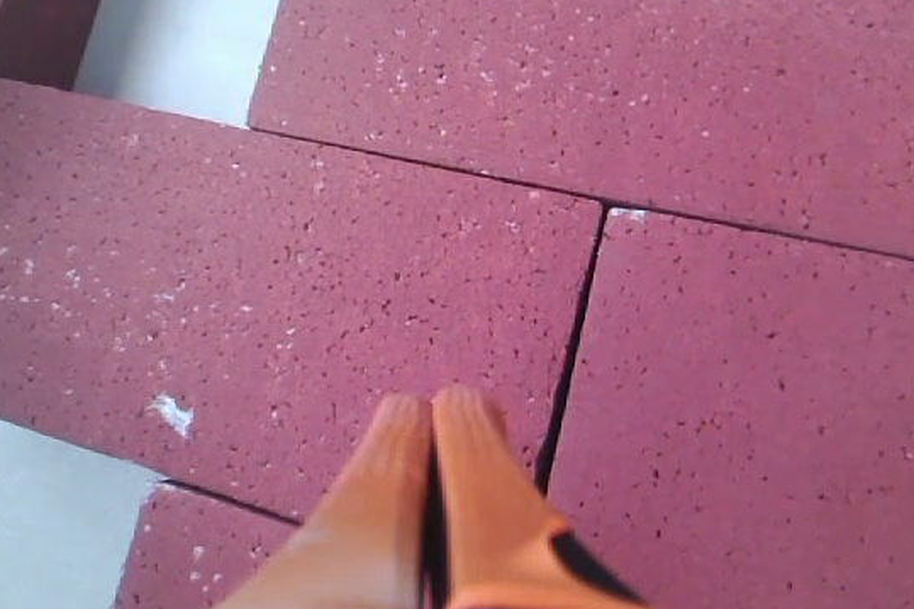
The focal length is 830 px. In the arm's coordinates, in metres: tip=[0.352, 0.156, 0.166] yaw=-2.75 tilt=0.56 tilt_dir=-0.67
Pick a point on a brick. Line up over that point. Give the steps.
Brick: at (772, 446)
Going straight down, the gripper lands at: (560, 395)
Error right in the picture ~ 0.058 m
Error up in the picture ~ -0.012 m
Picture right, in the arm's axes = (cos(yaw), sin(yaw)) = (cos(-2.75), sin(-2.75)) = (-0.924, -0.382)
Picture up, in the arm's axes = (-sin(yaw), cos(yaw)) = (0.382, -0.924)
Move = error right * picture right + error up * picture up = 0.058 * (-0.924, -0.382) + (-0.012) * (0.382, -0.924) = (-0.058, -0.011) m
Target = tip + move = (0.352, 0.156) + (-0.058, -0.011) = (0.294, 0.145) m
Length of the move = sqrt((-0.058)**2 + (-0.011)**2) = 0.059 m
Already lined up (within 0.02 m)? 0.059 >= 0.02, so no
